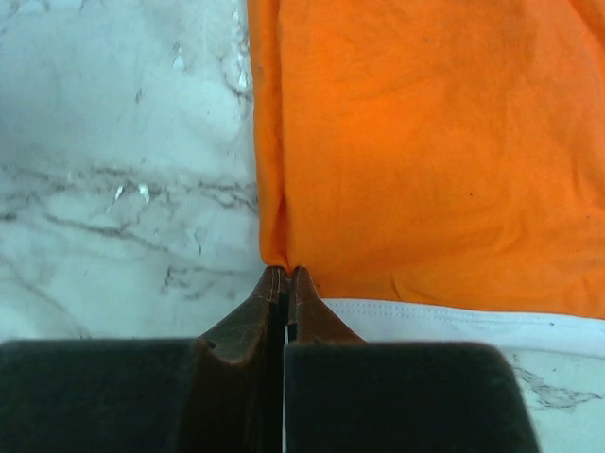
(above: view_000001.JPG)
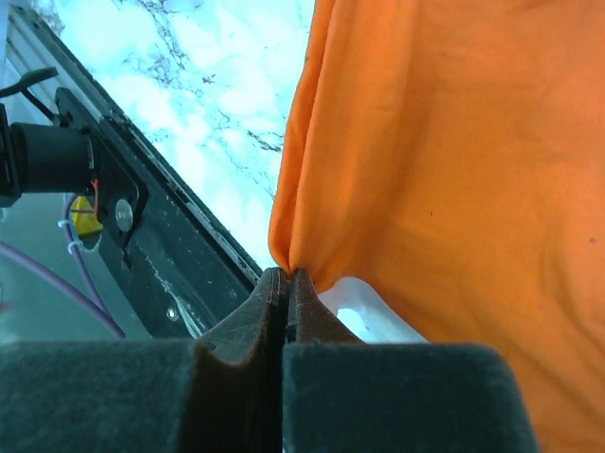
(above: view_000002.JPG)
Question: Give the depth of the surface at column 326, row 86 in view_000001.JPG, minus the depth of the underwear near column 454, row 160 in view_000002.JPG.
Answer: -2.1 centimetres.

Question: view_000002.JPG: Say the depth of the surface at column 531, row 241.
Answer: Approx. 14.0 centimetres.

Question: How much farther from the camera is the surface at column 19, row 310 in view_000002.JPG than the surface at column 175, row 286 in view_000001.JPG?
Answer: 45.3 centimetres.

